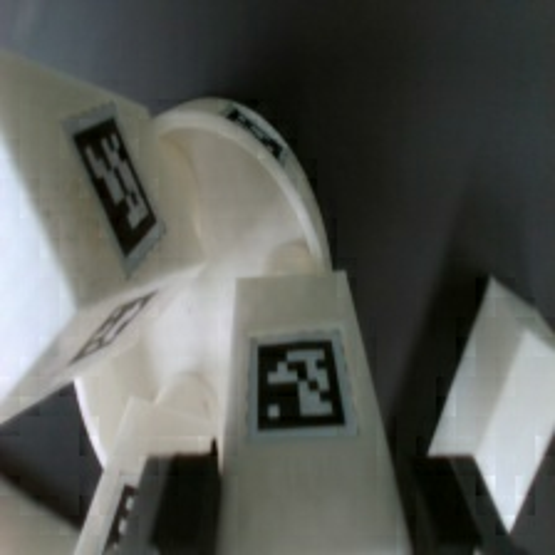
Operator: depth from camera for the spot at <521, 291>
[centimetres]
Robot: 15.9 centimetres
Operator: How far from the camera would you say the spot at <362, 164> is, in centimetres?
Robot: 15.5 centimetres
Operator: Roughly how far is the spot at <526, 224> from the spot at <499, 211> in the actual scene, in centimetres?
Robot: 1.1 centimetres
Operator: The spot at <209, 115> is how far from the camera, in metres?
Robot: 0.108 metres
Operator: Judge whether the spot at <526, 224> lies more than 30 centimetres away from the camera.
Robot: No
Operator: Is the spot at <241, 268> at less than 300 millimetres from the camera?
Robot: Yes
